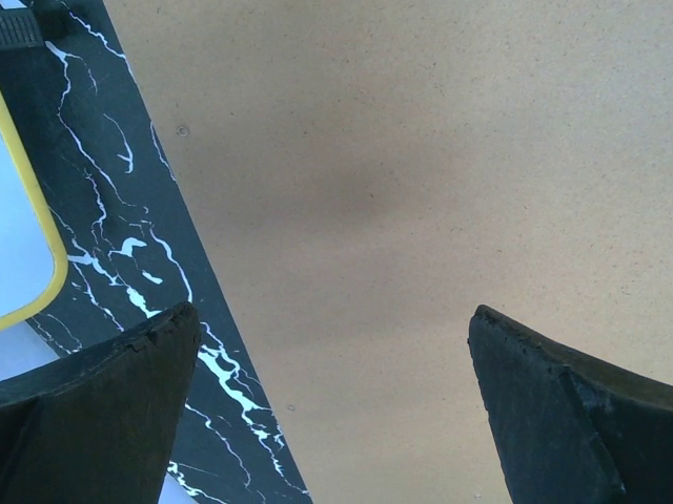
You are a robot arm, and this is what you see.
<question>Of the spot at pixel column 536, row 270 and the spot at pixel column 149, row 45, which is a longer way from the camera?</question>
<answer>The spot at pixel column 536, row 270</answer>
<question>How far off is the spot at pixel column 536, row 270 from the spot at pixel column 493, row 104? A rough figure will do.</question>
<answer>~8 cm</answer>
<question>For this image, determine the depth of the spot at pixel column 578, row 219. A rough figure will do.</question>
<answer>~20 cm</answer>
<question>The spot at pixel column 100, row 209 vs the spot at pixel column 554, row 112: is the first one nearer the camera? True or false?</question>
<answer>False</answer>
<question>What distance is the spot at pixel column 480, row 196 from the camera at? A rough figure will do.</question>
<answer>~20 cm</answer>
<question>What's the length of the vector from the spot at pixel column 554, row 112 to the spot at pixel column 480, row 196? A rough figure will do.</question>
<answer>~4 cm</answer>
